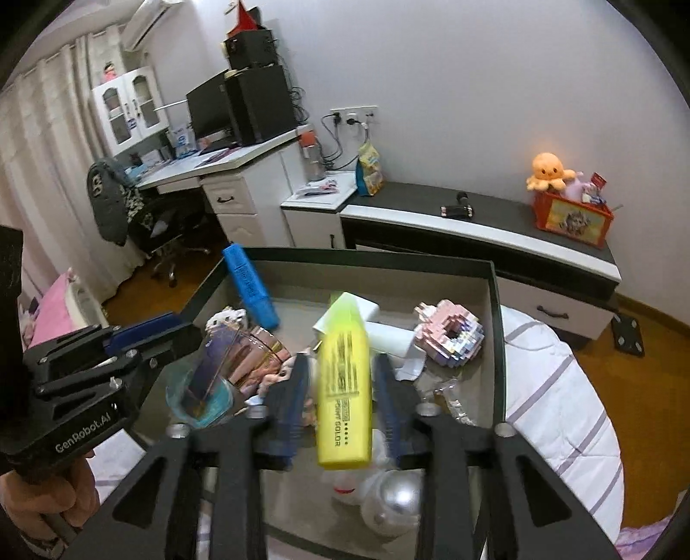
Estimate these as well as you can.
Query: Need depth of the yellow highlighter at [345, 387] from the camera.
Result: 94mm
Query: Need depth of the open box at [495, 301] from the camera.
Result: 183mm
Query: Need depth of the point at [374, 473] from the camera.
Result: 122mm
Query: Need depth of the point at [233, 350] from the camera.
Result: 197mm
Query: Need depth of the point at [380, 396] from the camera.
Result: 83mm
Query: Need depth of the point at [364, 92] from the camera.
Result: 940mm
